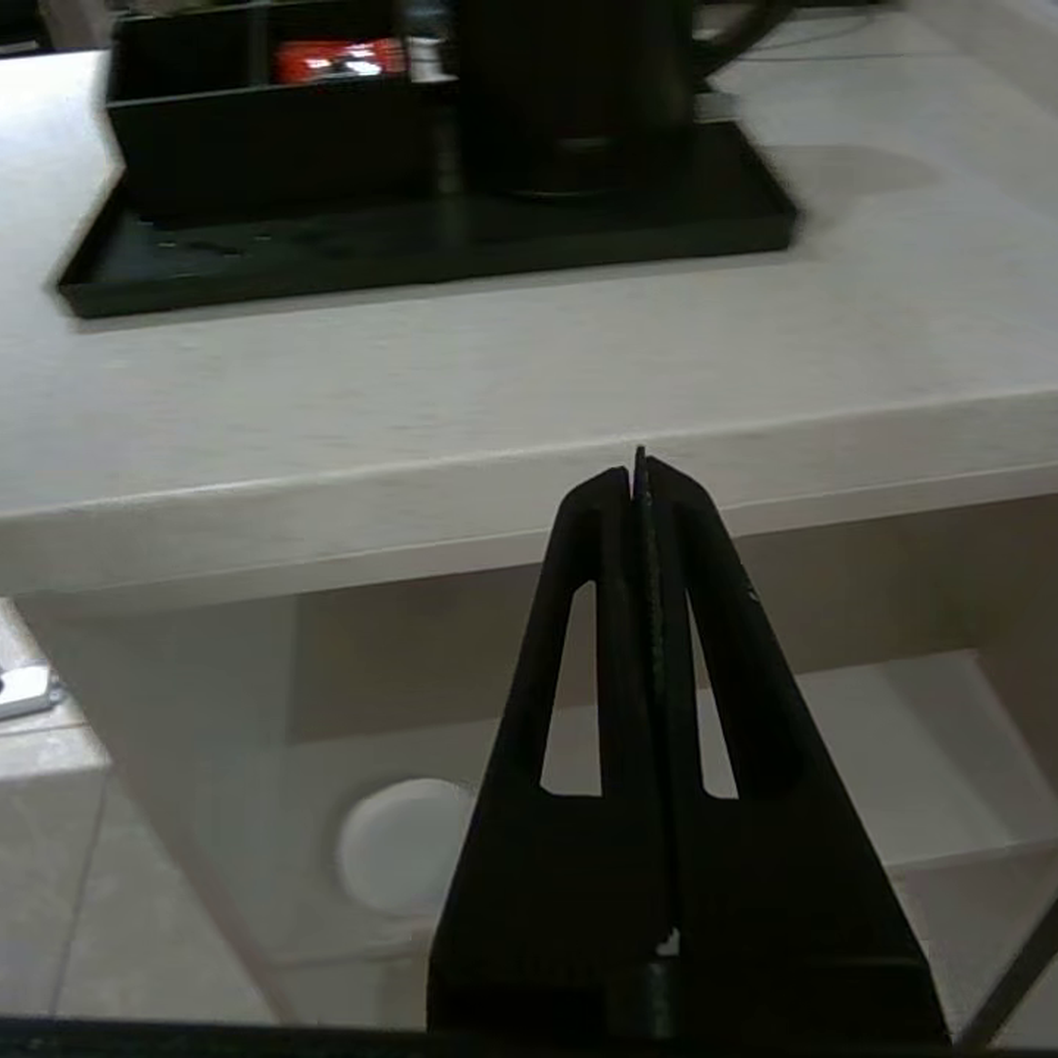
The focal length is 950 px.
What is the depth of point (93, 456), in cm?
35.8
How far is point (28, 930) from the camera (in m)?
1.10
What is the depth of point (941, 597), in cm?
78.7
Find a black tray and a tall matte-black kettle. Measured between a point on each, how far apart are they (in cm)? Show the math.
Black tray: at (444, 237), depth ≈ 47.0 cm
Tall matte-black kettle: at (582, 71), depth ≈ 45.5 cm
Offset across the image ≈ 10.2 cm
Depth offset = 47.0 - 45.5 = 1.5 cm
Total distance = sqrt(offset across the image^2 + depth offset^2) = sqrt(10.2^2 + 1.5^2) = 10.3 cm
